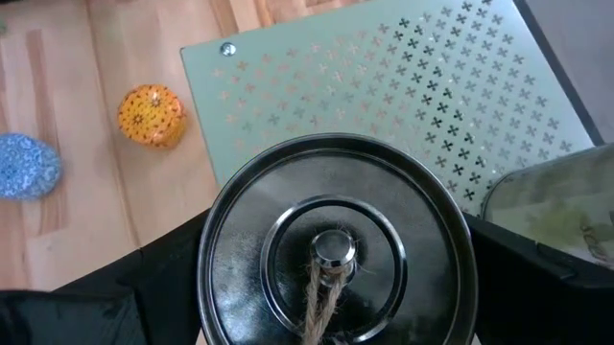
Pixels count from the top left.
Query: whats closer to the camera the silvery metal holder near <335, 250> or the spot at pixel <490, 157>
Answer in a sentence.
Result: When the silvery metal holder near <335, 250> and the spot at pixel <490, 157> are compared by distance to the camera, the closer is the silvery metal holder near <335, 250>.
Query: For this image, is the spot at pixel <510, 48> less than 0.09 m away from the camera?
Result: No.
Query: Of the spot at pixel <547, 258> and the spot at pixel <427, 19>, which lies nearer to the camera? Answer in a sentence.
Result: In the comparison between the spot at pixel <547, 258> and the spot at pixel <427, 19>, the closer to the camera is the spot at pixel <547, 258>.
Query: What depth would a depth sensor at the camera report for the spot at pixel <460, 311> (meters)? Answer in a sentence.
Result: From the viewpoint of this photo, the spot at pixel <460, 311> is 0.079 m away.
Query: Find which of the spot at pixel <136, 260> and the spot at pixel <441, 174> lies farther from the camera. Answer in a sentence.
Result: When the spot at pixel <136, 260> and the spot at pixel <441, 174> are compared by camera distance, the farther is the spot at pixel <441, 174>.
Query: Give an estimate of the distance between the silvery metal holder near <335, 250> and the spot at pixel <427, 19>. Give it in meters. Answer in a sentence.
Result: Between the silvery metal holder near <335, 250> and the spot at pixel <427, 19>, the distance is 0.193 m.
